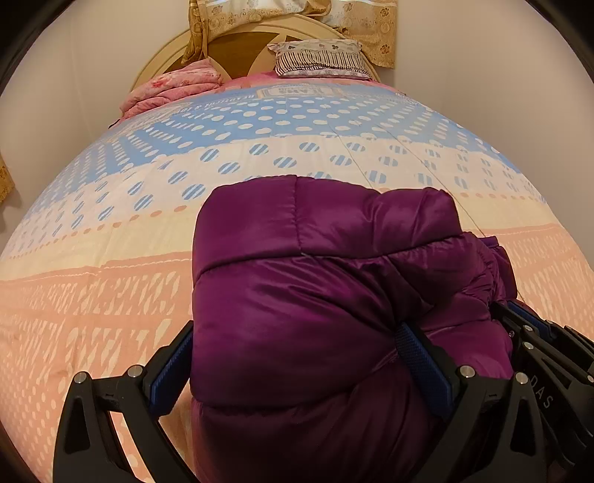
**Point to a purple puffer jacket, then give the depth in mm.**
(323, 268), 85 millimetres

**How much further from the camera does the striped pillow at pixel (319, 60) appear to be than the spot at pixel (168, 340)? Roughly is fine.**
839 millimetres.

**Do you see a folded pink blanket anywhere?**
Yes.

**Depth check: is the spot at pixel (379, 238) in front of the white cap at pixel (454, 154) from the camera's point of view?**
I can't see the white cap here.

